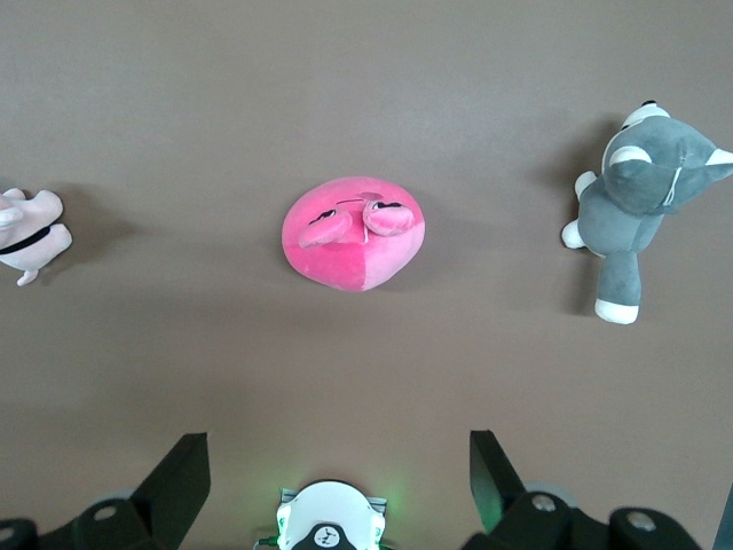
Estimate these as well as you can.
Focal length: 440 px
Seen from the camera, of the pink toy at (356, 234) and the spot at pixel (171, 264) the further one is the spot at pixel (171, 264).
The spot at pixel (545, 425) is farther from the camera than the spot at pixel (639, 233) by 168mm.
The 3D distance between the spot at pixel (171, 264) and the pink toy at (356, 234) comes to 339mm.
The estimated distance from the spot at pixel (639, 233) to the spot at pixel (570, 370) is 255mm.
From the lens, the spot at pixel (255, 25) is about 607mm away.
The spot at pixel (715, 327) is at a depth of 691mm.
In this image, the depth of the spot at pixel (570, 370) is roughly 713mm.
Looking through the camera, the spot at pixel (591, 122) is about 626mm away.
